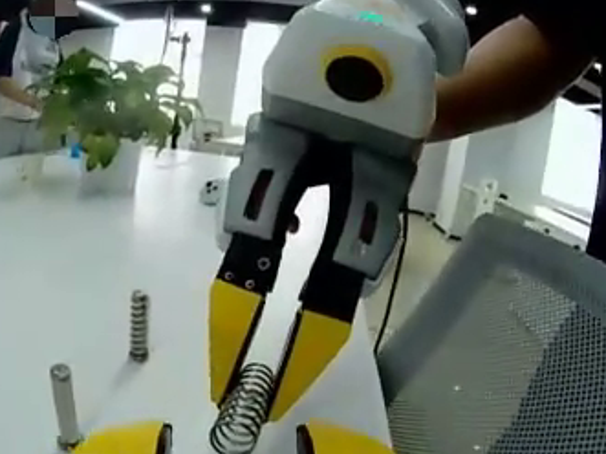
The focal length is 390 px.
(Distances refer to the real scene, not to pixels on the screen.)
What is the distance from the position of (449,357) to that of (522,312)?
75mm

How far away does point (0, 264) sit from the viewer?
13.84 inches

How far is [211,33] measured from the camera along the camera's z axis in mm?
4885

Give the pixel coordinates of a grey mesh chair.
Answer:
(581,396)

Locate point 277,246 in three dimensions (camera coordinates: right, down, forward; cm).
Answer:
(-1.1, 0.8, 15.9)

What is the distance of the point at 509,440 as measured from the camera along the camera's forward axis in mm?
192

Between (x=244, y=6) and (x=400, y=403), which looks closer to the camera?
(x=400, y=403)

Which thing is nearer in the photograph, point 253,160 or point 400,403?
point 253,160

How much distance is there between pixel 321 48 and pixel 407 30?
3.4 centimetres

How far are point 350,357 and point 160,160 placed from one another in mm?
1337

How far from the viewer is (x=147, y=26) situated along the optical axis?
4.82 meters

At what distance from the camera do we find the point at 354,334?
1.254ft

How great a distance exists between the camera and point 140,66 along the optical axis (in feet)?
2.42

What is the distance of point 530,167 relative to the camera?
4478 millimetres

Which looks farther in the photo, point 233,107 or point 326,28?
point 233,107

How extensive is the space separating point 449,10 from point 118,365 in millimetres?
305

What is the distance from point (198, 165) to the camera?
55.30 inches

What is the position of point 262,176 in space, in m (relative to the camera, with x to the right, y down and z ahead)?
(-0.017, -0.022, 0.168)
